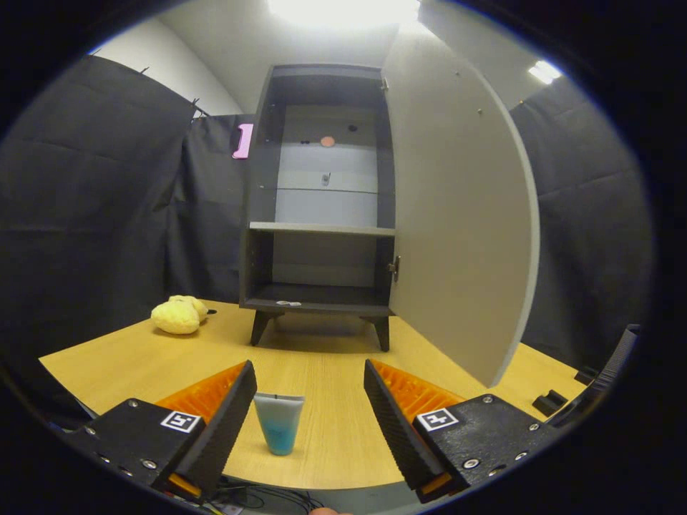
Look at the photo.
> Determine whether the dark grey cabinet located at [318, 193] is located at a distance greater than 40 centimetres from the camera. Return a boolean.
True
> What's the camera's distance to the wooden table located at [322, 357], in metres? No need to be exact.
0.47
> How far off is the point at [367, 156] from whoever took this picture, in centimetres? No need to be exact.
77
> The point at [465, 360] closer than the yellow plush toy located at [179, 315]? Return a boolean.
True
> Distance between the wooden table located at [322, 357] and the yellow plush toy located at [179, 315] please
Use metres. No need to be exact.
0.37
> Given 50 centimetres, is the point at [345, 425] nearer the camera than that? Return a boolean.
True
